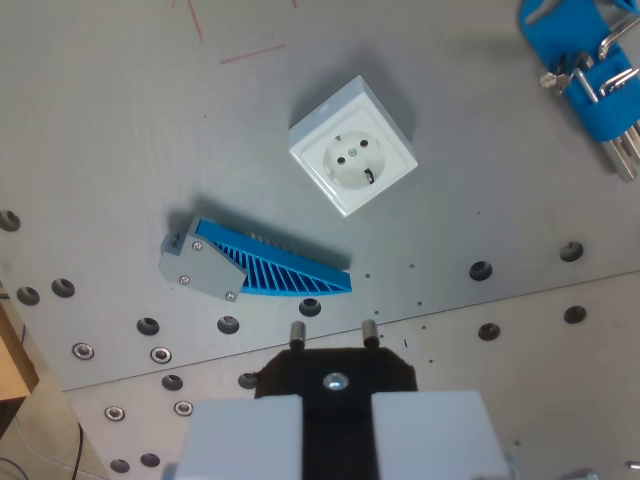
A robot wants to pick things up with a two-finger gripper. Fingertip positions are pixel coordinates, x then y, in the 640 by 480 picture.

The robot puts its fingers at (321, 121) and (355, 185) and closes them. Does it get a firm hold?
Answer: No

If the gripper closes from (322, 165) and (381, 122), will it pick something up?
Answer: No

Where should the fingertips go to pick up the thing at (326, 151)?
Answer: [[303, 179], [401, 107]]

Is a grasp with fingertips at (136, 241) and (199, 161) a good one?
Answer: No

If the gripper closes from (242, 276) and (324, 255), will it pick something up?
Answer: No

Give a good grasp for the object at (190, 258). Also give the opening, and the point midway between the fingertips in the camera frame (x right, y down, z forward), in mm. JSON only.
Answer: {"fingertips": [[242, 296], [272, 231]], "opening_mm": 61, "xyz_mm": [-49, 9, 460]}

